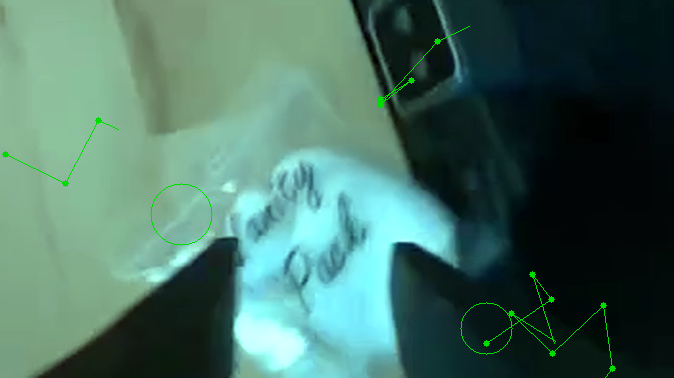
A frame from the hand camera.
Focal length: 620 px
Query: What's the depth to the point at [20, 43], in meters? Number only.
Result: 0.232
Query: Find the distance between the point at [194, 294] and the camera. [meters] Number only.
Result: 0.080
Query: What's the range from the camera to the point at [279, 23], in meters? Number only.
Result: 0.267
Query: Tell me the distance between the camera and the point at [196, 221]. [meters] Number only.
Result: 0.237
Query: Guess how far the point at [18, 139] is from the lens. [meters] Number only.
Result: 0.224
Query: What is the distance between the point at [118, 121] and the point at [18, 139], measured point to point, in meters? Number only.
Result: 0.038
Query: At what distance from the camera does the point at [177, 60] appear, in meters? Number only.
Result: 0.250
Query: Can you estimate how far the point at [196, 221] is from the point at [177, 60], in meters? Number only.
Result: 0.068
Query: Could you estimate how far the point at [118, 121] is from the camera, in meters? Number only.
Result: 0.237
